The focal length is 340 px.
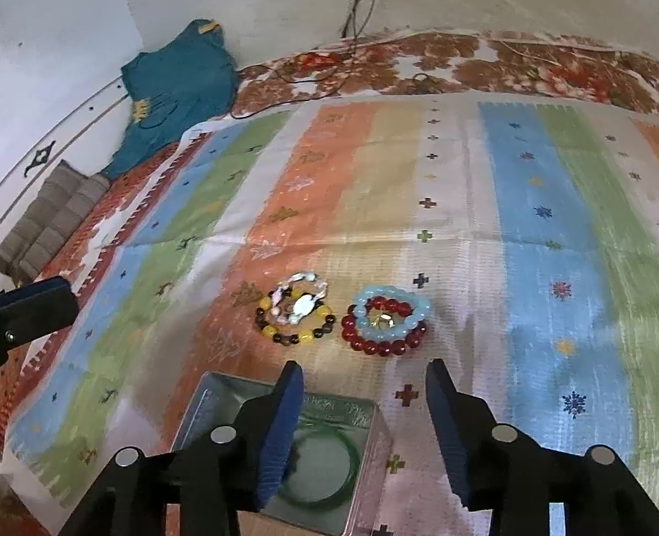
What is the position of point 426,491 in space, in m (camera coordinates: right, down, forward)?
(0.065, 0.158, 0.195)

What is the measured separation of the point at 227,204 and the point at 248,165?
11.0 centimetres

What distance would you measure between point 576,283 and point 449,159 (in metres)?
0.255

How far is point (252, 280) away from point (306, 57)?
811mm

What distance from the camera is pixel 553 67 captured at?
22.12 inches

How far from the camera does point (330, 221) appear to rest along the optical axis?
1.373ft

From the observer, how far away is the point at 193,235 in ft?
1.582

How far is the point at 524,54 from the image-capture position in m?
0.603

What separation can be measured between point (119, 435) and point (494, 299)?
1.354ft

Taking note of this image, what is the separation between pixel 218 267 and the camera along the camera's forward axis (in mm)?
419

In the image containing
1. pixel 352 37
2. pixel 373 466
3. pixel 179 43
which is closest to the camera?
pixel 373 466

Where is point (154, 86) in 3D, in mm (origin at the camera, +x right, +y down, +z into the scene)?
(-598, -606, 903)

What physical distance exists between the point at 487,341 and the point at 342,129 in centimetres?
45.8

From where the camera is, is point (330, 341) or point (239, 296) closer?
point (330, 341)

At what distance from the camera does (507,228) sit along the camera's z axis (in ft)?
1.095

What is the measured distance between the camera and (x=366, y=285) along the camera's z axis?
342mm

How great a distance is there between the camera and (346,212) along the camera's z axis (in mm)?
422

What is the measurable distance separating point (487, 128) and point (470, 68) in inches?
11.45

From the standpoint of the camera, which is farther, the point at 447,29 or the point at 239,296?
the point at 447,29

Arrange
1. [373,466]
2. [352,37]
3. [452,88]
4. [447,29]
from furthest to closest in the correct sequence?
1. [352,37]
2. [447,29]
3. [452,88]
4. [373,466]

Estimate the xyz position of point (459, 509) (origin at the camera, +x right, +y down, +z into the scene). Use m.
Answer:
(0.085, 0.166, 0.176)

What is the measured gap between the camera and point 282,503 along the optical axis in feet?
0.705

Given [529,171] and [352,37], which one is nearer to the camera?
[529,171]
